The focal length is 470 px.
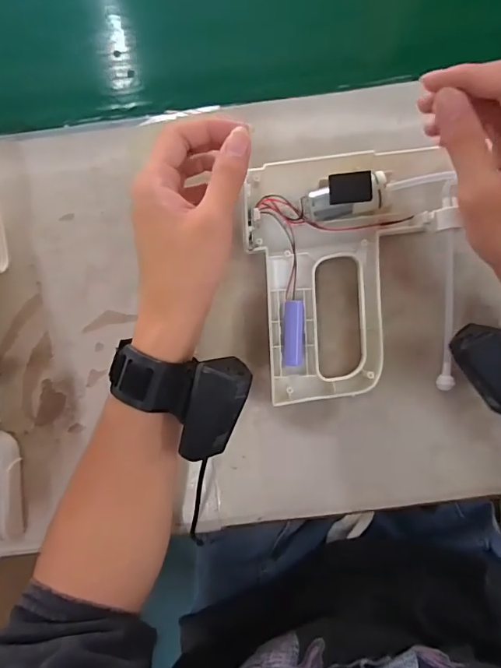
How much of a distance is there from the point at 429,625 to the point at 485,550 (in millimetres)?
91

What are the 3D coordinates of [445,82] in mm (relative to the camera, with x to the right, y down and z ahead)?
(112, -144, 268)

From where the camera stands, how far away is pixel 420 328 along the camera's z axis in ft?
1.219

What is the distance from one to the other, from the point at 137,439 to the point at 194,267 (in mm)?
119

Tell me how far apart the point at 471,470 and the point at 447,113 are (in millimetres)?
265

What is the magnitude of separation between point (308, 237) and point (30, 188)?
0.777ft

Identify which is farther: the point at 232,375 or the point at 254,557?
the point at 254,557

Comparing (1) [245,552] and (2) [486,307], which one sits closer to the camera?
(2) [486,307]

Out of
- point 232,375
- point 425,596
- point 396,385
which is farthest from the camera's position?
point 425,596

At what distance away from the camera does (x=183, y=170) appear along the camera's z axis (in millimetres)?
338

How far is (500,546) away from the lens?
45.6 cm

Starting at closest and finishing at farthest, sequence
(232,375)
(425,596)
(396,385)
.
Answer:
1. (232,375)
2. (396,385)
3. (425,596)

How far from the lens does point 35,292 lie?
0.386 metres

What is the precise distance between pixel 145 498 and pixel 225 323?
0.486ft

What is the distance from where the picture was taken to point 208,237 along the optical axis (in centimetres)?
27.4

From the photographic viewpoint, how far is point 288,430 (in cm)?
37.7

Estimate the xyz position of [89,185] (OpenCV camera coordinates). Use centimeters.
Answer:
(-13.7, -12.6, 39.6)

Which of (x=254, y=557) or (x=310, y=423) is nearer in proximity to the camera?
(x=310, y=423)

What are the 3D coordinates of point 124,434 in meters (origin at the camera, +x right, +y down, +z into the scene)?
(-0.082, 0.066, 0.305)

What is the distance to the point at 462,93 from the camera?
265 millimetres

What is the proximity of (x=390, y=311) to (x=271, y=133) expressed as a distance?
177mm

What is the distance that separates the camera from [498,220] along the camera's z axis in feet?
0.899

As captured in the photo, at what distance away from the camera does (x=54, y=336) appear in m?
0.385
